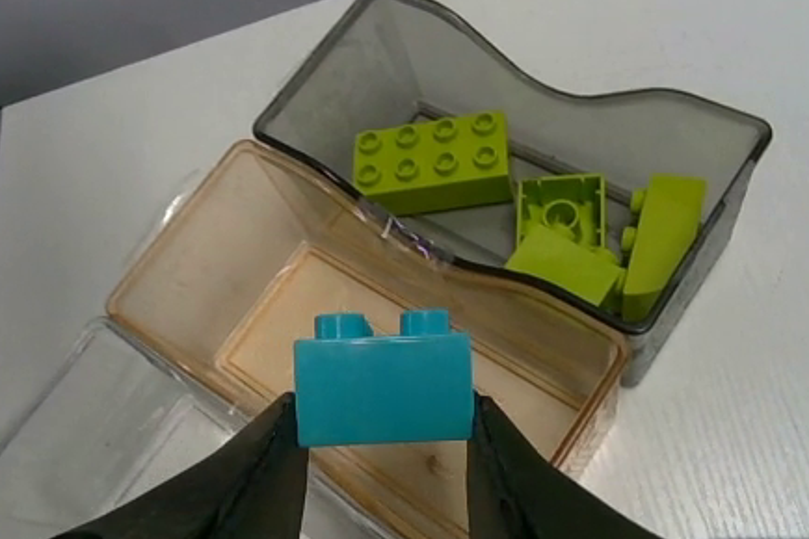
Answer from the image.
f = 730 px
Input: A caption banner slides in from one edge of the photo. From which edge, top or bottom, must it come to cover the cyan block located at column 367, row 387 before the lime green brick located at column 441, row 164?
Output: bottom
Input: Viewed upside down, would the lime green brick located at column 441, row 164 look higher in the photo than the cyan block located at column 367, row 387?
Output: no
